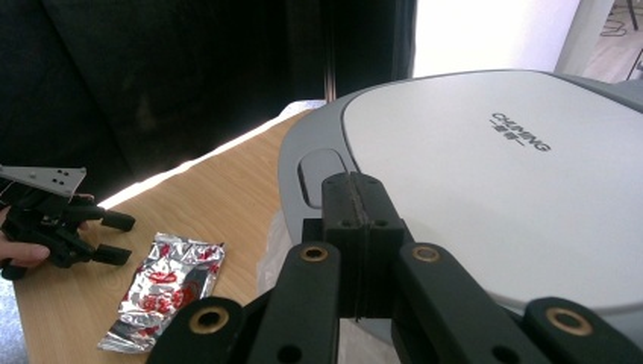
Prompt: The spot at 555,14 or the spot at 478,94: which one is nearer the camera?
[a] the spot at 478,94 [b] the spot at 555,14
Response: [a] the spot at 478,94

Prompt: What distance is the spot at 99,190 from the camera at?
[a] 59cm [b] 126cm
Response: [b] 126cm

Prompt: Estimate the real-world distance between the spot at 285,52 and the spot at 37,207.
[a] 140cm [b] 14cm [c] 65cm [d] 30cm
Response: [a] 140cm

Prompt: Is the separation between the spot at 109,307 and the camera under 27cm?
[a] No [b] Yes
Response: [a] No

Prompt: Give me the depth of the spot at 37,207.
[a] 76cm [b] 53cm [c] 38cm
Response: [c] 38cm

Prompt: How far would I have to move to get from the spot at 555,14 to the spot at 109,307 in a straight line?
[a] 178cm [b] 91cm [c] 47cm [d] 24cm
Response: [a] 178cm

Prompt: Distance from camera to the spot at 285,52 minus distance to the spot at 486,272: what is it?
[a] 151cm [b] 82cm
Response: [a] 151cm

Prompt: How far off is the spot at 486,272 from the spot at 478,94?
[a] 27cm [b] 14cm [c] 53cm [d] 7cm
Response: [b] 14cm

